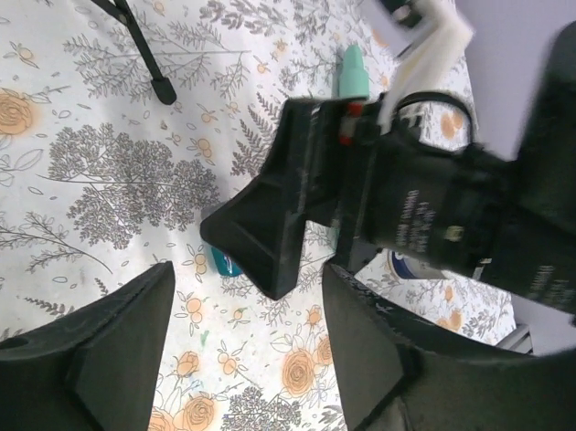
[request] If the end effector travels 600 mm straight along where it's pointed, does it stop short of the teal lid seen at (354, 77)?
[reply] No.
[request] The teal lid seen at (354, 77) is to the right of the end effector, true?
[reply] Yes.
